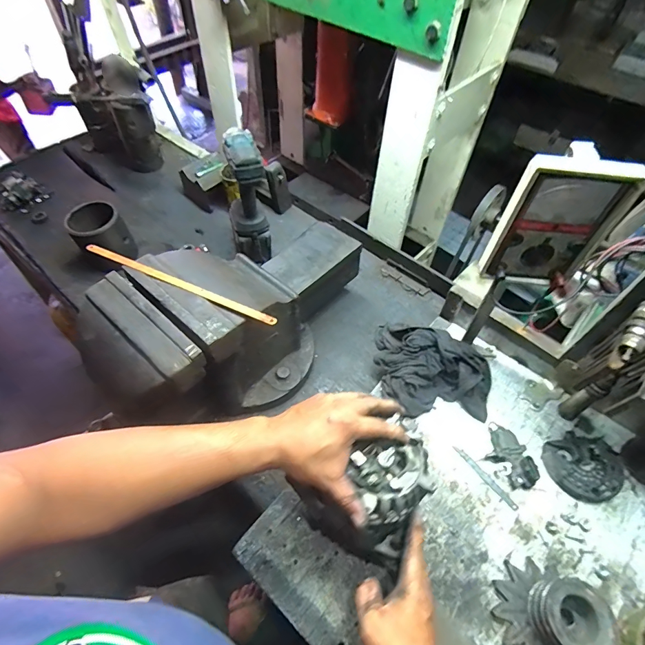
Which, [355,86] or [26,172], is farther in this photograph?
[355,86]

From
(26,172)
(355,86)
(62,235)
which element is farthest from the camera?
(355,86)

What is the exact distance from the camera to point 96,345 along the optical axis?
508 mm

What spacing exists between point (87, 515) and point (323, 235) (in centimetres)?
60.1

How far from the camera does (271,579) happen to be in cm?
54.1

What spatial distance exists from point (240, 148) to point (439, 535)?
741mm

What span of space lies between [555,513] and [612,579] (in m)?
0.10

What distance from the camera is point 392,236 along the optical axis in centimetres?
104.8

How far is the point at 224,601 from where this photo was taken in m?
1.23

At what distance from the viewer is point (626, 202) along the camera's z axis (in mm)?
445

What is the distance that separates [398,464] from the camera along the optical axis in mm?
503

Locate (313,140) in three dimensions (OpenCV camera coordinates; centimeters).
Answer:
(-5.9, -124.1, 262.6)

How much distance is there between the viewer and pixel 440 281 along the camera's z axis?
881 millimetres

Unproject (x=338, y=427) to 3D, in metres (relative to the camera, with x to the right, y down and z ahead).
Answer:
(0.018, 0.120, 0.439)

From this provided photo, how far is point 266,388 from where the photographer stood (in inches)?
27.55

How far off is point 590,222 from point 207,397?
58.2 cm

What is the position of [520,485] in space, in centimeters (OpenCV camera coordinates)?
(31.4, 25.9, 61.0)

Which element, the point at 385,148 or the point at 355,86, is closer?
the point at 385,148

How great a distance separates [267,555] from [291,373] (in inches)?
11.41

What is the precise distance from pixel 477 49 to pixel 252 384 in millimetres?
966

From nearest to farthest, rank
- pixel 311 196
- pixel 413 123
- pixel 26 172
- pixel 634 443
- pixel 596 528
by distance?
1. pixel 596 528
2. pixel 634 443
3. pixel 413 123
4. pixel 26 172
5. pixel 311 196

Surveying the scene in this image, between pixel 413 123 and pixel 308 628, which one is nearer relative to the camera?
pixel 308 628

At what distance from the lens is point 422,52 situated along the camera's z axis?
72.3 cm
